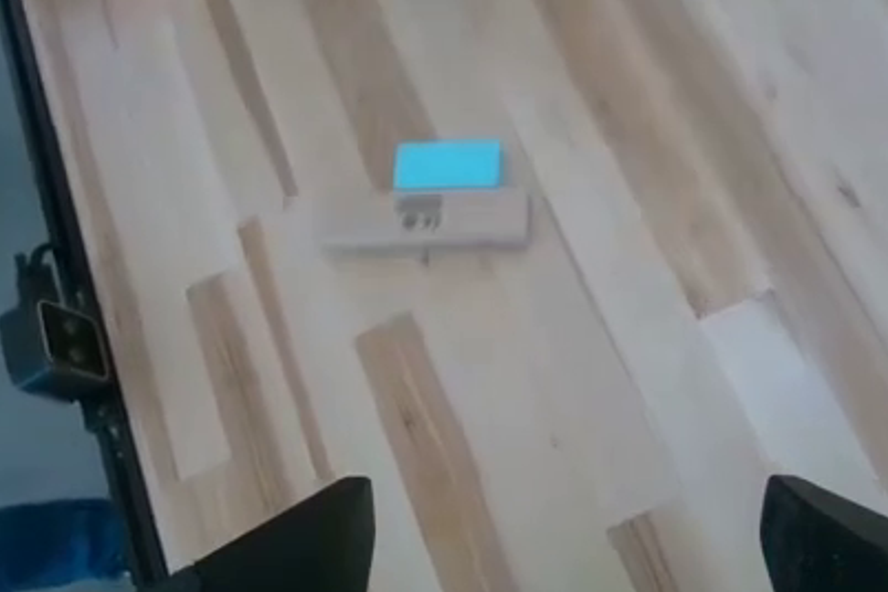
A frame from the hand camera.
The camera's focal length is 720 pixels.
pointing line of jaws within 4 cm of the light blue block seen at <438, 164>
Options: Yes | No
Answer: No
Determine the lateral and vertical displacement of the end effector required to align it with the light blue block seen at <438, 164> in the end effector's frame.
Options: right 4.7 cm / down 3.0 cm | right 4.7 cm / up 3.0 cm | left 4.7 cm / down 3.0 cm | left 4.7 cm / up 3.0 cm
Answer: left 4.7 cm / up 3.0 cm
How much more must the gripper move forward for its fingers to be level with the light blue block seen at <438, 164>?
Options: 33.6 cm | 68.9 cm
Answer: 33.6 cm
